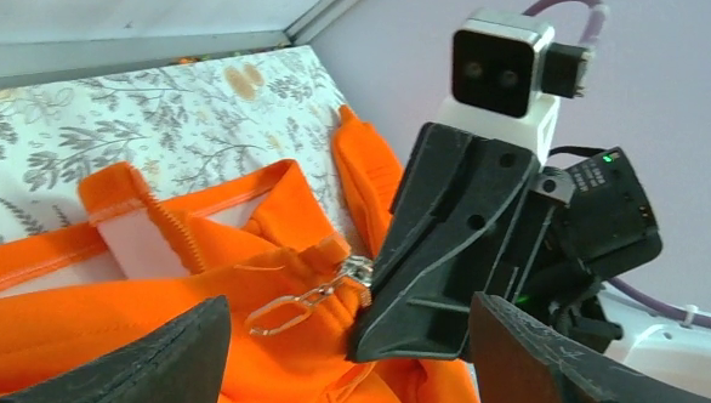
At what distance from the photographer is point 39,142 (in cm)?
30.0

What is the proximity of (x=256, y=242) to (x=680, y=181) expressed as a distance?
618mm

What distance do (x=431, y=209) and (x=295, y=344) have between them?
0.09 metres

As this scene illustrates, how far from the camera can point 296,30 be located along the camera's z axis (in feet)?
2.46

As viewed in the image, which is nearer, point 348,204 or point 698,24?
point 348,204

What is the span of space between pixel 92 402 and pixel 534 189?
0.677ft

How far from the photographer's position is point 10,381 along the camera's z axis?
16.3 centimetres

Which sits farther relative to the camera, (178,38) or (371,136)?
(371,136)

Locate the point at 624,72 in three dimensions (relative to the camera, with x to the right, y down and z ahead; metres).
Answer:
(0.347, -0.166, 0.679)

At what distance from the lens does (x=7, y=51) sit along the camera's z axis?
0.34m

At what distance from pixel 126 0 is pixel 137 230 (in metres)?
0.20

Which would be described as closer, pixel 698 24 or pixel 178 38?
pixel 178 38

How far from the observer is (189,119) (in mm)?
431

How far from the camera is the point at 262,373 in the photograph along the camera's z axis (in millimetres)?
176

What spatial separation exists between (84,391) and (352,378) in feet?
1.11

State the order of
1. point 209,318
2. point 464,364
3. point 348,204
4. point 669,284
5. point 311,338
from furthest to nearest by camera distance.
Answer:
point 669,284 → point 348,204 → point 464,364 → point 311,338 → point 209,318

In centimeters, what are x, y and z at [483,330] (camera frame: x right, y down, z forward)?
(3.3, 3.3, 13.0)

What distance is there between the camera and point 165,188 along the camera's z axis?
365 millimetres

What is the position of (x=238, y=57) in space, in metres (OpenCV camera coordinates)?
(-0.122, -0.149, 0.557)

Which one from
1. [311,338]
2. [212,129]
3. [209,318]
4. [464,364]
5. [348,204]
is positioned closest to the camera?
[209,318]

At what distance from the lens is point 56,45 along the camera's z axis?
1.219ft

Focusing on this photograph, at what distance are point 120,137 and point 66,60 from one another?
72 millimetres

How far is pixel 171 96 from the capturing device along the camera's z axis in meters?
0.43
